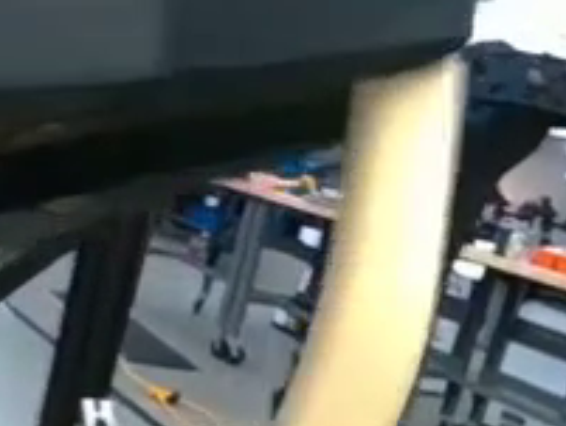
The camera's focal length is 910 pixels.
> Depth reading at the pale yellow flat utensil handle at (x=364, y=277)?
about 9.9 centimetres
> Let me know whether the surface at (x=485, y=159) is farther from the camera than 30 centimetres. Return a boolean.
true
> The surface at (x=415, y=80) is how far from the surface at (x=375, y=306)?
about 2.6 centimetres
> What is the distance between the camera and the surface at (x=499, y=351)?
about 457.3 centimetres
